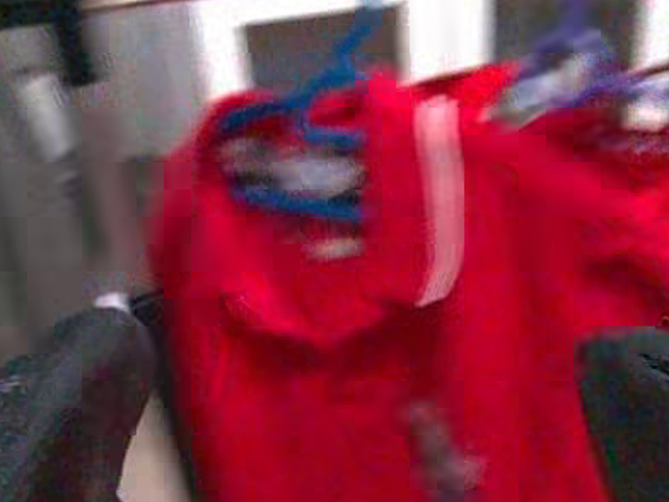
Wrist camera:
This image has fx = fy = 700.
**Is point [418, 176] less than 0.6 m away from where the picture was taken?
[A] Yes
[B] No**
A

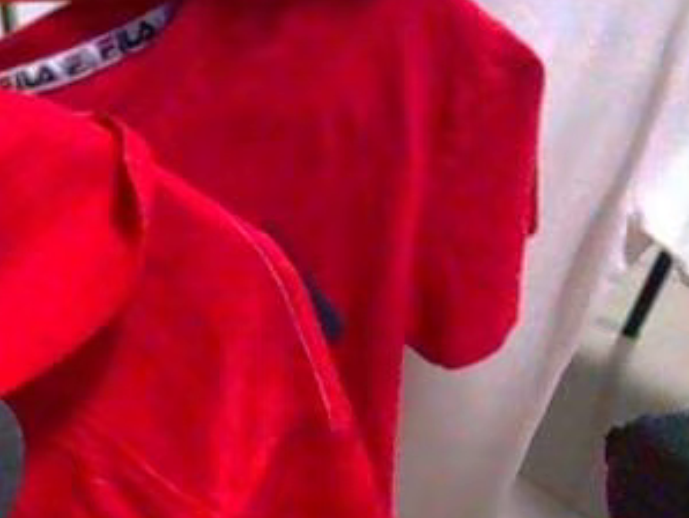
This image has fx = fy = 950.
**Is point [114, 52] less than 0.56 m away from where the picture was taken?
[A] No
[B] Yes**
B

